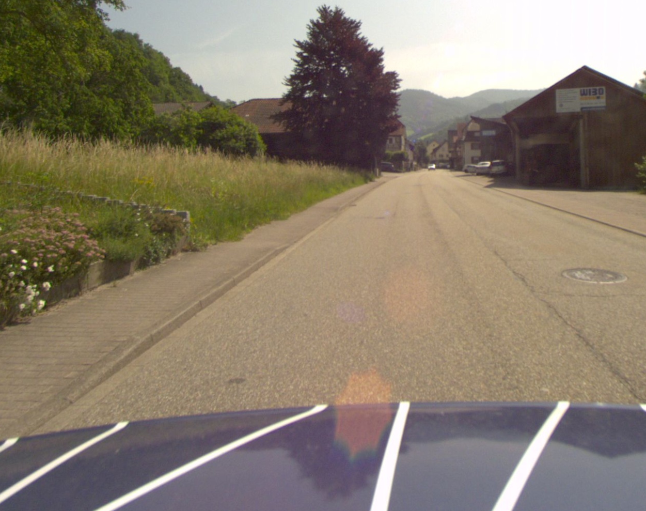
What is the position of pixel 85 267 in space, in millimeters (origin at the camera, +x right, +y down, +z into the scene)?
(-2545, 69, 5861)

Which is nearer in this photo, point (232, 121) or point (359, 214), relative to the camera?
point (359, 214)

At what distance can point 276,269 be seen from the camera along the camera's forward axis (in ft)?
26.4

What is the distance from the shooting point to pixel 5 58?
10970 mm

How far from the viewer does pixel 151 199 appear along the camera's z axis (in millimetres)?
10577

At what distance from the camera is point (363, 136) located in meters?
38.1

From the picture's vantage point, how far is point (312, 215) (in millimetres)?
15067

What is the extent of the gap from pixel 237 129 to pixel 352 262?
3434cm

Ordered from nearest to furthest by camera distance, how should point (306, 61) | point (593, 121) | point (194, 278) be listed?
point (194, 278), point (593, 121), point (306, 61)

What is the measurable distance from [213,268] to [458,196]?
15.8 meters

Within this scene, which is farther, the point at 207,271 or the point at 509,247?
the point at 509,247

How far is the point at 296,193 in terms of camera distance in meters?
15.8

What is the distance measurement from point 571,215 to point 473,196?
7895 millimetres

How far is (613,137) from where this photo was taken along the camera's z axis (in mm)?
26084

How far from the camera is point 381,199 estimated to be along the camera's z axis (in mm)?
20993

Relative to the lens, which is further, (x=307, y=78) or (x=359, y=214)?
(x=307, y=78)

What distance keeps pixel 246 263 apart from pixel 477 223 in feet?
21.4

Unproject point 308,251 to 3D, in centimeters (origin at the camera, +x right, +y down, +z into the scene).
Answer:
(-22, -12, 953)

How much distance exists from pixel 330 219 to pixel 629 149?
74.5 ft

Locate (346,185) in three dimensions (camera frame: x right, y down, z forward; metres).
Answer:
(1.47, -3.98, 26.49)

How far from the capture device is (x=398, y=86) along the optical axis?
36.7 meters

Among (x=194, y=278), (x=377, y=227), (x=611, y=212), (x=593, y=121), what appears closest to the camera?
(x=194, y=278)

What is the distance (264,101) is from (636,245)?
5012 cm
